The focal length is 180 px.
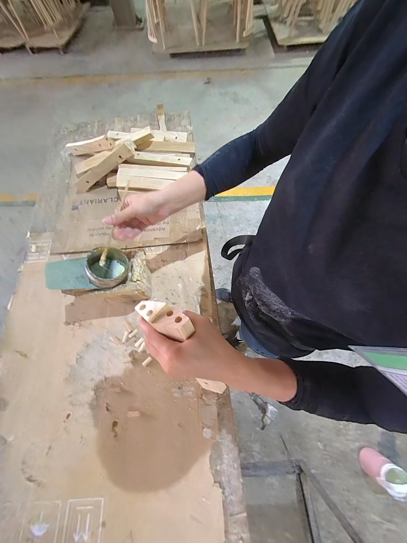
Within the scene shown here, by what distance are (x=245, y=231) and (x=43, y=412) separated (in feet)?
4.621

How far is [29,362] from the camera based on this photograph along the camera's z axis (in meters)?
0.499

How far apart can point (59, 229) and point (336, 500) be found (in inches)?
71.90

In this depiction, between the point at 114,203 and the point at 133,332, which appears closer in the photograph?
the point at 133,332

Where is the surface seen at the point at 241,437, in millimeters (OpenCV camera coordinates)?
(226, 979, 1061)

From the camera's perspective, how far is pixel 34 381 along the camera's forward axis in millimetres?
485

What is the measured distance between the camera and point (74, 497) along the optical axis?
1.327 ft

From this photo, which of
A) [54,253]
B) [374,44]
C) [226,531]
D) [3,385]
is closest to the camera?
[374,44]

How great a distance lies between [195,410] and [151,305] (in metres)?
0.371

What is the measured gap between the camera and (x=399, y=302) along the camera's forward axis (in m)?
0.142

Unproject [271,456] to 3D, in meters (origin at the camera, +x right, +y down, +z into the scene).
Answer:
(0.380, 1.042, 1.008)

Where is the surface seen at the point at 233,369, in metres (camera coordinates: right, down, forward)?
(0.037, 0.123, 0.226)

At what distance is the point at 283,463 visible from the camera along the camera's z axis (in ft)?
3.249

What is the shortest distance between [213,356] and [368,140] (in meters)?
0.269

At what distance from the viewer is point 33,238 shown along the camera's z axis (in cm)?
63.4

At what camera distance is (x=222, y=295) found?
127.7cm

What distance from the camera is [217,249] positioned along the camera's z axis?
144.3 cm

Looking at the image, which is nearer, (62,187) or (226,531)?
(226,531)

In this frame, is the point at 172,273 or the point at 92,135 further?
the point at 92,135

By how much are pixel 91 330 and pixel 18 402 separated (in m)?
0.237

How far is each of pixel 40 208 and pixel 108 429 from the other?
781 millimetres

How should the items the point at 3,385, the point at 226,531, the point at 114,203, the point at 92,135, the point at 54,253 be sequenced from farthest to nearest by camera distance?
the point at 92,135 → the point at 114,203 → the point at 54,253 → the point at 3,385 → the point at 226,531

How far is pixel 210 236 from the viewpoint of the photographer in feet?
4.945
